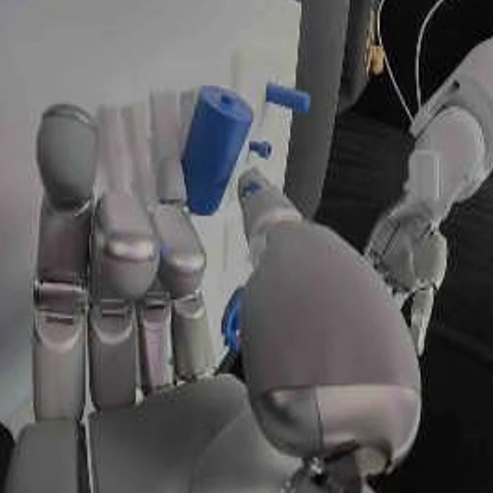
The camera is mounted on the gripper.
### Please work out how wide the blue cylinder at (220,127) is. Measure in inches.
It measures about 1.2 inches.

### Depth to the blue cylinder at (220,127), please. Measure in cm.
The depth is 13.1 centimeters.

